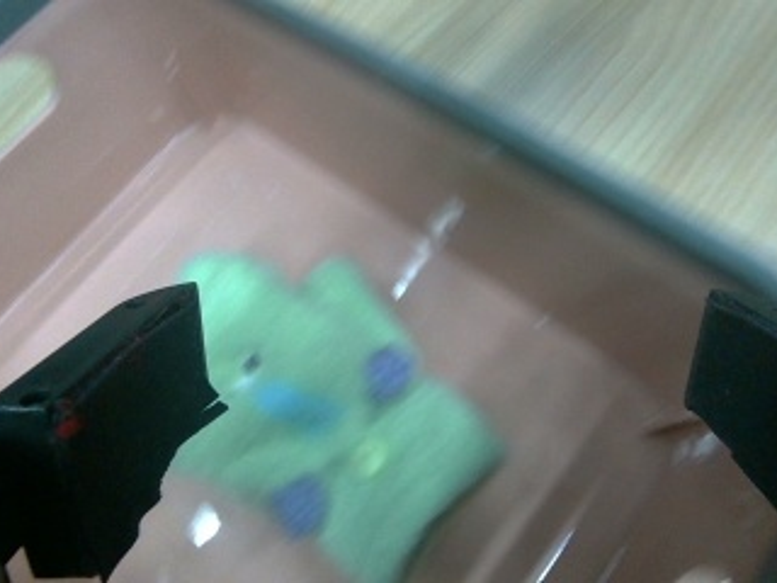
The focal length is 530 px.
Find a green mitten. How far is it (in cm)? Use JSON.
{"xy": [346, 443], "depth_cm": 15.3}
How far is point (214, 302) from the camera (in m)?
0.161
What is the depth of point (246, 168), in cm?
24.0
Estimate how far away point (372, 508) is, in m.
0.145
